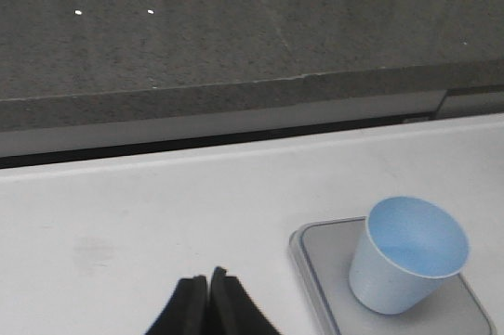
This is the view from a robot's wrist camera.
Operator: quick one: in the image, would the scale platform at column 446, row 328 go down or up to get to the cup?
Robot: up
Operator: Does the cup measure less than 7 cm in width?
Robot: no
